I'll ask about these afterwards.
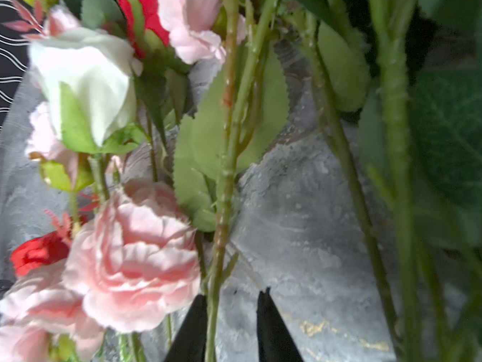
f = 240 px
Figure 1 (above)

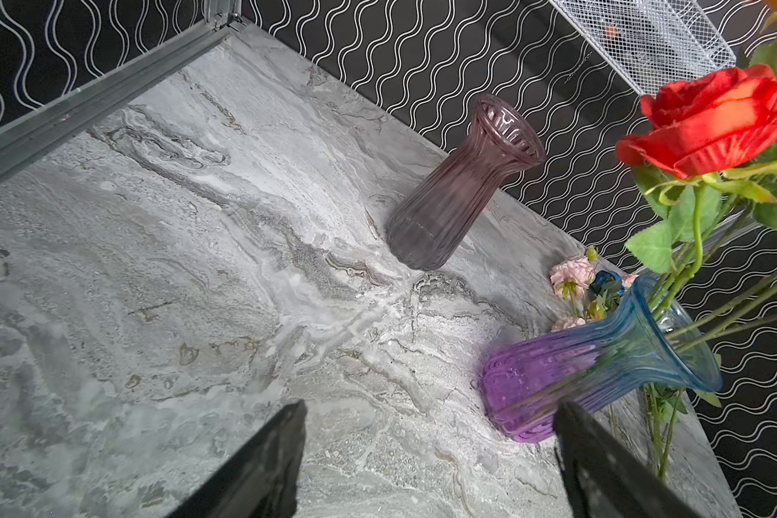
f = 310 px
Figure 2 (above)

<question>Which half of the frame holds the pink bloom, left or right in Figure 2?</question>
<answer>right</answer>
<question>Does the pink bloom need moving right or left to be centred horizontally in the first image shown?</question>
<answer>right</answer>
